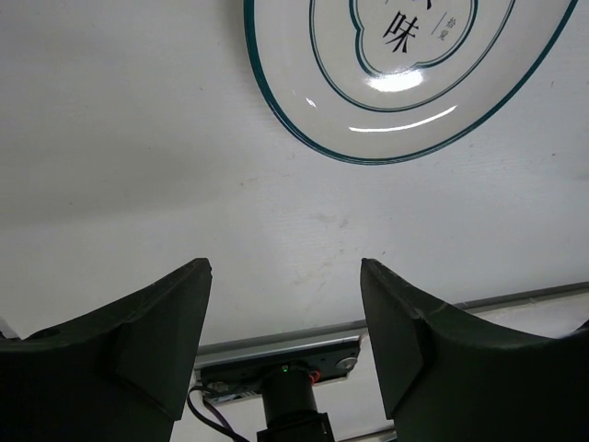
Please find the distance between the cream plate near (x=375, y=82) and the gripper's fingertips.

about 130 mm

